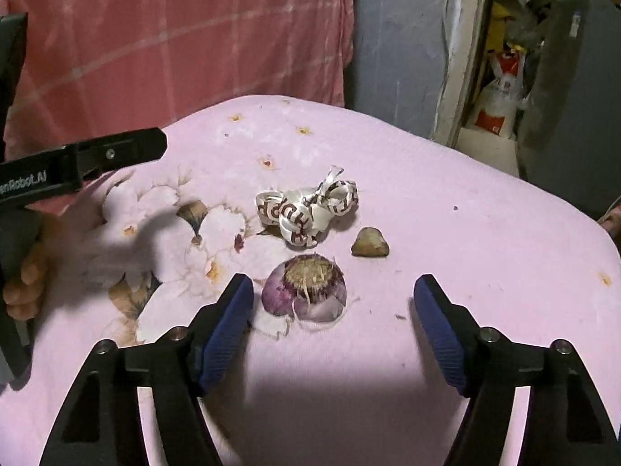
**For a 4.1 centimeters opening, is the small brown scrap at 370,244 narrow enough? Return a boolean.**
true

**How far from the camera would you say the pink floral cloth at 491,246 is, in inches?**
5.9 inches or so.

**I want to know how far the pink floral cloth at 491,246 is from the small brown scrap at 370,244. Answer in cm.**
approx 7.8 centimeters

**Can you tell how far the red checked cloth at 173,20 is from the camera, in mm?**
That's 213 millimeters.

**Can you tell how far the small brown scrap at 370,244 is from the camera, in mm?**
About 150 millimeters.

